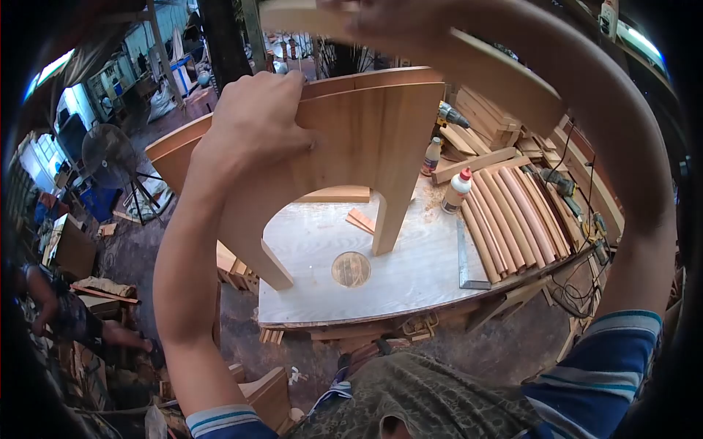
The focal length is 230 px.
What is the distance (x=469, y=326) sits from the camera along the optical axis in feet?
3.97

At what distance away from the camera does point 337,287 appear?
0.63 meters

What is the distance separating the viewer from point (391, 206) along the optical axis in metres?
0.46

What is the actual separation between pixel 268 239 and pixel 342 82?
605 mm

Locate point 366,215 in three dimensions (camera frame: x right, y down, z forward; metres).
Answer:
(0.048, 0.000, 0.745)

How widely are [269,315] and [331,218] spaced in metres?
0.37

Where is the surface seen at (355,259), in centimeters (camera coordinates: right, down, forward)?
(1.2, 13.5, 68.4)

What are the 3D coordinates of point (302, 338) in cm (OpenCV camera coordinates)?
(-31.1, 78.1, 125.7)

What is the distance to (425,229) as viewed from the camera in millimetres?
730

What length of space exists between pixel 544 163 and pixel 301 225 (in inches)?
52.87

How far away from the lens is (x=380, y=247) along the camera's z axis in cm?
61.8

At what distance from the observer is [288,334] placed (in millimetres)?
1276

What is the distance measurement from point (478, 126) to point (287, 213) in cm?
98.3

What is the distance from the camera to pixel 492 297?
1131 mm

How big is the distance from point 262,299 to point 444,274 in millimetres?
553

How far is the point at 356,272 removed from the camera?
2.155 ft

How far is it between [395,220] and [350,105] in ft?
1.08

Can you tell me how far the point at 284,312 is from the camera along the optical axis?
0.58 metres
